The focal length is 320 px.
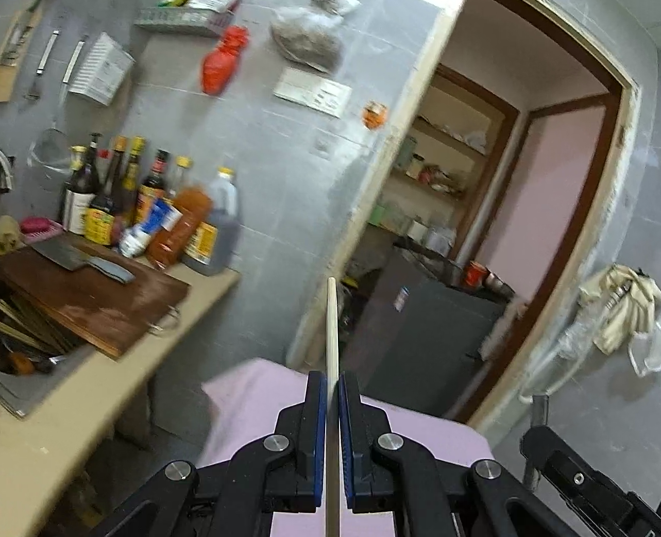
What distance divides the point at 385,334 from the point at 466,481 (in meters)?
1.332

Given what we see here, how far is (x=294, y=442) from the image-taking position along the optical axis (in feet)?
0.248

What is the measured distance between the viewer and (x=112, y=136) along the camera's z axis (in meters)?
0.691

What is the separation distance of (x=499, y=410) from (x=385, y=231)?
4.518 feet

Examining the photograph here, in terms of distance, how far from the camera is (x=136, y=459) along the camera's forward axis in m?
0.819

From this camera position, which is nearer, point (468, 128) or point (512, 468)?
point (512, 468)

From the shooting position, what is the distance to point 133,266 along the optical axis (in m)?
0.558

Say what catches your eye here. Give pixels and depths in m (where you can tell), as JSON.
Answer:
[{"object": "open doorway", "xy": [505, 230], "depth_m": 1.620}, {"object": "wooden chopstick", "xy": [331, 332]}, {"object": "wooden cutting board", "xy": [88, 295], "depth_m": 0.413}, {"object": "counter", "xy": [77, 403], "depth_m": 0.262}]

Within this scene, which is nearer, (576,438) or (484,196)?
(576,438)

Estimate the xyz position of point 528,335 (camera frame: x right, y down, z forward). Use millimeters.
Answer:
(675, 210, 908)

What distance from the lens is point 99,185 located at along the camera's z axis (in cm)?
58.4

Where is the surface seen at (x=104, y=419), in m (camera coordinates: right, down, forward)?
(-0.267, 0.168, 0.270)

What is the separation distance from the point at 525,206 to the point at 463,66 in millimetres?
1053

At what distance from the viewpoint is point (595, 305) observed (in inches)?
26.92

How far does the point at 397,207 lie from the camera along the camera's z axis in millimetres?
2122

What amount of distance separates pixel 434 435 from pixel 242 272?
610 mm

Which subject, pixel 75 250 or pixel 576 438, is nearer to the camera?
pixel 75 250

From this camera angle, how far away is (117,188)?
600mm
